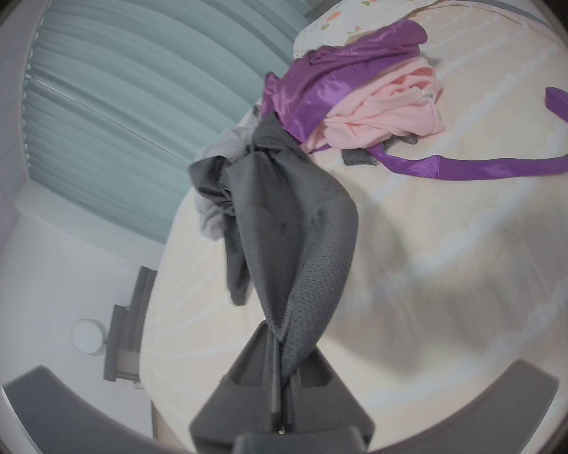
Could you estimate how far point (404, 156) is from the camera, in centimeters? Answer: Roughly 13.6 centimeters.
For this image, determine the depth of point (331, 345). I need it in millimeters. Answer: Roughly 123 millimeters.
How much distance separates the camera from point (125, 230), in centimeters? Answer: Roughly 198.3 centimeters.
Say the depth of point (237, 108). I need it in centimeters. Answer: Roughly 116.1 centimeters.
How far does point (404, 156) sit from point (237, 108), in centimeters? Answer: Roughly 141.4 centimeters.
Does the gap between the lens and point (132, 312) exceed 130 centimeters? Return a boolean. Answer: True
